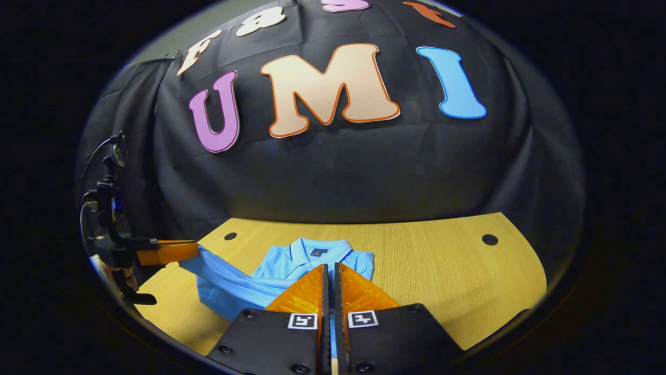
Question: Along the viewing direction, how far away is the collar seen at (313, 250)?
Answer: ~44.2 centimeters.

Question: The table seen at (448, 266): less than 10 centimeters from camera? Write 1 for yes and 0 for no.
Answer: 0

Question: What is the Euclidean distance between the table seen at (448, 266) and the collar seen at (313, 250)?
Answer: ~35.4 centimeters.

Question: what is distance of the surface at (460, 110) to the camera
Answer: ~33.0 centimeters.

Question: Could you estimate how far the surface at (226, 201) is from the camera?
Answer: ~62.0 centimeters.

